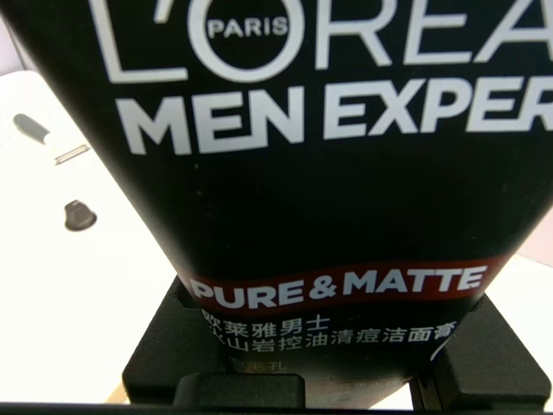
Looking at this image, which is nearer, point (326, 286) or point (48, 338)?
point (326, 286)

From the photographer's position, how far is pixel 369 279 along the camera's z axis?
0.083 meters

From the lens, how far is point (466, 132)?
60 mm

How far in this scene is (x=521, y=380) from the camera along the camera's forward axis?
100 mm

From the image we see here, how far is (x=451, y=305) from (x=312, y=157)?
5.5 centimetres

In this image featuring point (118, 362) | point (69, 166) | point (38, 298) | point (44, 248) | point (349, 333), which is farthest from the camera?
point (69, 166)

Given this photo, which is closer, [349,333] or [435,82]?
[435,82]

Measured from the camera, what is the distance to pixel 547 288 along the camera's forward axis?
0.413 metres

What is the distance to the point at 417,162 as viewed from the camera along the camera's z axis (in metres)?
0.063

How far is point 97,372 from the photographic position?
319 mm

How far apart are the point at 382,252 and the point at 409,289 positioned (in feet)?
0.049

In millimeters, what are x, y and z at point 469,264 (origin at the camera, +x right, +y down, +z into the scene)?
(41, 12, 80)

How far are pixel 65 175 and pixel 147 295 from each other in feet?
0.810

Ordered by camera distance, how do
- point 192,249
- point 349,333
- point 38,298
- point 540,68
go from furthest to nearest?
1. point 38,298
2. point 349,333
3. point 192,249
4. point 540,68

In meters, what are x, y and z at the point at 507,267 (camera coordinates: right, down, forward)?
(0.273, 0.070, 0.435)

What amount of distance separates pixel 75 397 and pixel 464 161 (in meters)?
0.350

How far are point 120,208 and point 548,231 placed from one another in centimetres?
50.1

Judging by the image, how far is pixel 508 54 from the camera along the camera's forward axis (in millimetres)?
53

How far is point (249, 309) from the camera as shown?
0.087 m

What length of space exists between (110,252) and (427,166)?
41.4cm

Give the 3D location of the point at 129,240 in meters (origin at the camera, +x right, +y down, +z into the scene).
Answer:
(-0.169, 0.038, 0.432)

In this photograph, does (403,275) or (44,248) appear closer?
(403,275)

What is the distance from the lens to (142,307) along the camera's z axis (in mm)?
367
